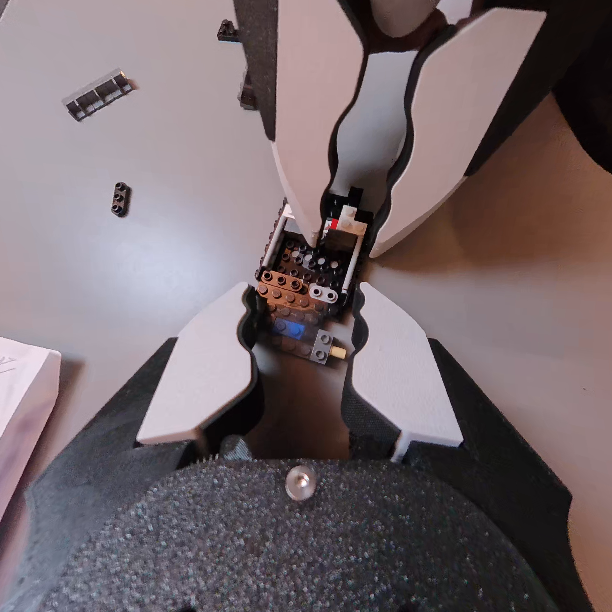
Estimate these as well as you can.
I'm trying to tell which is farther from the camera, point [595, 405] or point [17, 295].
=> point [17, 295]
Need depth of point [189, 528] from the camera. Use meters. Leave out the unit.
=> 0.043
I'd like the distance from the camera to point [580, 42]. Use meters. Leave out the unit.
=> 0.067
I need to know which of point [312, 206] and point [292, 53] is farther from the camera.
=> point [312, 206]
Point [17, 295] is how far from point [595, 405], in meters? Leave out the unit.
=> 0.325
